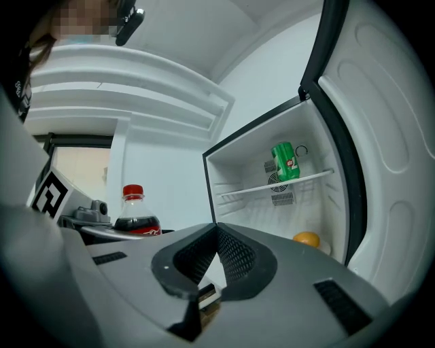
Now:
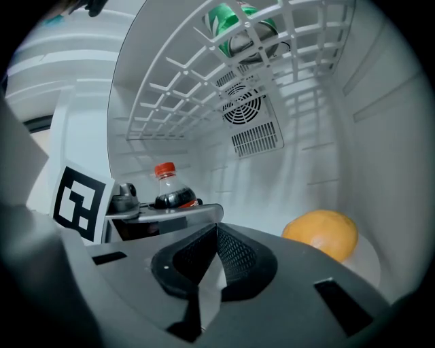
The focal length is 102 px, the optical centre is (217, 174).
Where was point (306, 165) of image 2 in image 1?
[305, 212]
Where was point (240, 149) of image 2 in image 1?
[276, 202]
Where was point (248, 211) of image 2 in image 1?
[277, 232]
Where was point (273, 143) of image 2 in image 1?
[291, 201]
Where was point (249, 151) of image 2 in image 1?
[280, 204]
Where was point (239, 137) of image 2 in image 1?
[275, 197]
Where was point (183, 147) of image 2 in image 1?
[242, 196]
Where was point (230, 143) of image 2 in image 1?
[270, 198]
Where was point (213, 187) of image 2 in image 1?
[258, 219]
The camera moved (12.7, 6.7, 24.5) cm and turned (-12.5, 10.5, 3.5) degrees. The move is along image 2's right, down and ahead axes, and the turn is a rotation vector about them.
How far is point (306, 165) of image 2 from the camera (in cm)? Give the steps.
Same point in image 1: (305, 212)
Lens distortion: too large to triangulate
Estimated depth ≈ 14.0 cm
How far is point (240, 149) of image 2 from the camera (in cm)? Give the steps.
Same point in image 1: (276, 202)
Lens distortion: too large to triangulate
Estimated depth ≈ 20.7 cm
